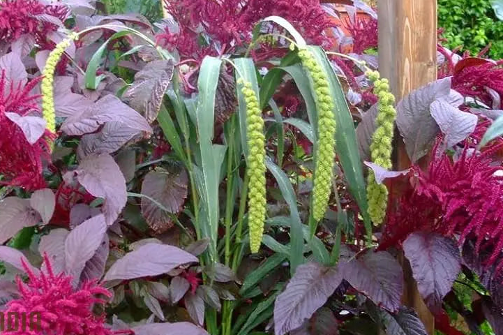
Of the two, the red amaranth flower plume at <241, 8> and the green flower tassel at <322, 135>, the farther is the red amaranth flower plume.
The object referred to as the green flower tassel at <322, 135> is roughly 21.4 cm long.
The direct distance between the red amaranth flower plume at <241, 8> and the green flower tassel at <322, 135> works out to 27.7 cm.
